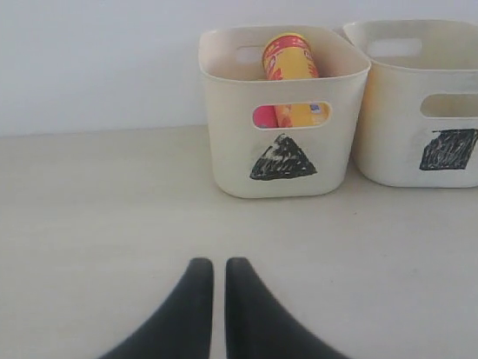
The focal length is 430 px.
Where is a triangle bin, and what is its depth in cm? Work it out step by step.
Pixel: (234, 165)
Endpoints: (207, 115), (360, 107)
Size in pixels = √((360 - 207)² + (115 - 107)²) = 153 px
Actual size ≈ 16.0 cm
Distance = focal length × actual size / size in pixels = 430 × 16.0 / 153 = 45.0 cm
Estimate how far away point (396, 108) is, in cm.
45.3
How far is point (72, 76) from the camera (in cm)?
64.9
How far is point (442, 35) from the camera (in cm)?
60.4
